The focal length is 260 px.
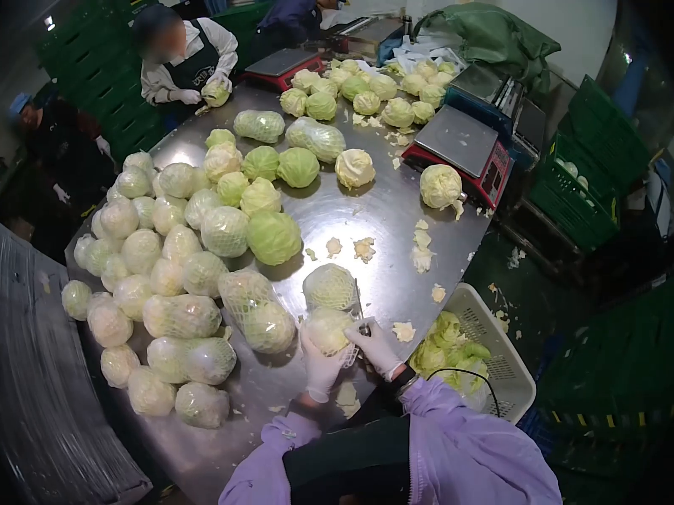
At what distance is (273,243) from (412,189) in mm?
439

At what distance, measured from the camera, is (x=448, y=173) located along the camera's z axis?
23.90 inches

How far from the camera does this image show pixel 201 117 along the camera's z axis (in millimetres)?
966

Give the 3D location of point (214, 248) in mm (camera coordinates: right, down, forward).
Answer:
(-298, -10, 584)

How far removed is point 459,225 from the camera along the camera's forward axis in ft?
2.22

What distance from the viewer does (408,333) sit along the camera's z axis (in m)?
0.56

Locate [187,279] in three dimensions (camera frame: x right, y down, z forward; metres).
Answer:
(-0.344, 0.064, 0.524)

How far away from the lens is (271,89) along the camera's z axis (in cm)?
95.4

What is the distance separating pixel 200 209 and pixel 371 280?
48.2cm

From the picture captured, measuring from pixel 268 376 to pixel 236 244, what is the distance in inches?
12.79

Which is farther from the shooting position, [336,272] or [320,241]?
[320,241]

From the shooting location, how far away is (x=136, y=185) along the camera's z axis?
2.043 feet

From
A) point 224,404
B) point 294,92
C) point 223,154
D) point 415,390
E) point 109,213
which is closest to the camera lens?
point 415,390

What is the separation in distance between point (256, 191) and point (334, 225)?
0.737ft

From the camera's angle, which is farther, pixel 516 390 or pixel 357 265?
pixel 516 390

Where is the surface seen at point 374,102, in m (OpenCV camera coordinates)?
(0.149, -0.548, 0.827)

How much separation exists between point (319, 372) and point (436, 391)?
8.58 inches

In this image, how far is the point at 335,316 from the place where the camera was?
0.51m

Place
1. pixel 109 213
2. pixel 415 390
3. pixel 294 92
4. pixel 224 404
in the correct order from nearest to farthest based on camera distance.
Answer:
pixel 415 390 → pixel 224 404 → pixel 109 213 → pixel 294 92

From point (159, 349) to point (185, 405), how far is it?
14.4 cm

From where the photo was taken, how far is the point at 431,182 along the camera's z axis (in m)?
0.62

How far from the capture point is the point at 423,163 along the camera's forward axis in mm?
754

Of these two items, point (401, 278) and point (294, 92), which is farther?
point (294, 92)
